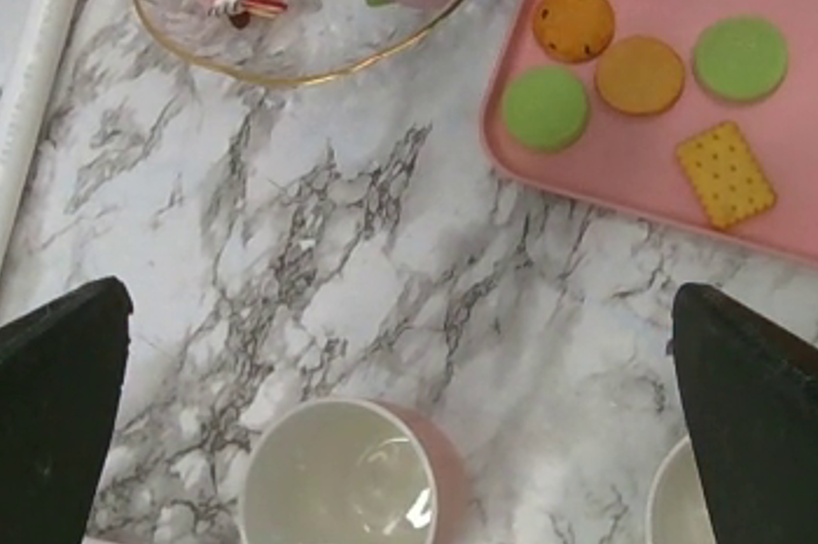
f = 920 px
With a barrier placed midway between the pink mug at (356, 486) and the yellow cracker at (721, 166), which side of it in the image, left or right, would the arm reach to grab the pink mug? Answer: Left.
To look directly at the yellow cracker, should a person sharing the camera's viewpoint turn right or left? Answer: Right.
Suppose the image is mirrored top-to-bottom; is the pink mug then positioned lower in it than the yellow cracker? Answer: No.
